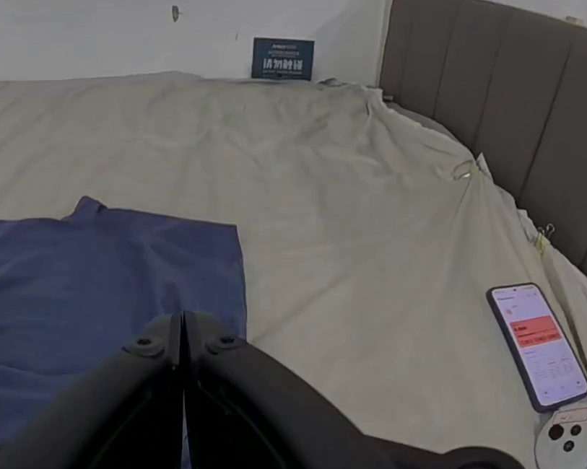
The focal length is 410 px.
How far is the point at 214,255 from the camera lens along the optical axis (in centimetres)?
44.4

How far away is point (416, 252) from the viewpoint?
19.96 inches

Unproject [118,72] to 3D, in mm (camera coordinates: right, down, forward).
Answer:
(-477, -443, 994)

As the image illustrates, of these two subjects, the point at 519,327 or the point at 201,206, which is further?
the point at 201,206

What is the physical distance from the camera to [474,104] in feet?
2.263

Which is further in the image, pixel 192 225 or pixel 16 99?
pixel 16 99

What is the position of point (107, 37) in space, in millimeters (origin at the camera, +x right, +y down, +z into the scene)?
(-489, -523, 928)

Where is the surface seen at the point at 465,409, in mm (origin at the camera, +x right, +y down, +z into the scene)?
(164, 166, 351)

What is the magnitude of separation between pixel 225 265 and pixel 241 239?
2.34 inches

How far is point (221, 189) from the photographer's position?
0.571m

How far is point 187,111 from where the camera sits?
78.3 cm

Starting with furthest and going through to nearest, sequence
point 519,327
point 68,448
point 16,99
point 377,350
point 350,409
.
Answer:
1. point 16,99
2. point 519,327
3. point 377,350
4. point 350,409
5. point 68,448

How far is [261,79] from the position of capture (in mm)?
1106

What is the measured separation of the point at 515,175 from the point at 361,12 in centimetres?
71.8

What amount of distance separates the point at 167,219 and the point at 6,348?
0.784ft

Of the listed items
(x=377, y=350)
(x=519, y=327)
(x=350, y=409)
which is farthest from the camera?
(x=519, y=327)

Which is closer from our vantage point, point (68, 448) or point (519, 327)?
point (68, 448)

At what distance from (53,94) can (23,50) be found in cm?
28.1

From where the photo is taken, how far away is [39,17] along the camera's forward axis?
0.840 m

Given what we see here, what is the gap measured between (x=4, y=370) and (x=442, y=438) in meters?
0.375

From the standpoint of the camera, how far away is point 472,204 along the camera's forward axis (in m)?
0.586

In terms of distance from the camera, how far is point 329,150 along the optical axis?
2.312 ft

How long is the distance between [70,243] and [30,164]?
0.235 m
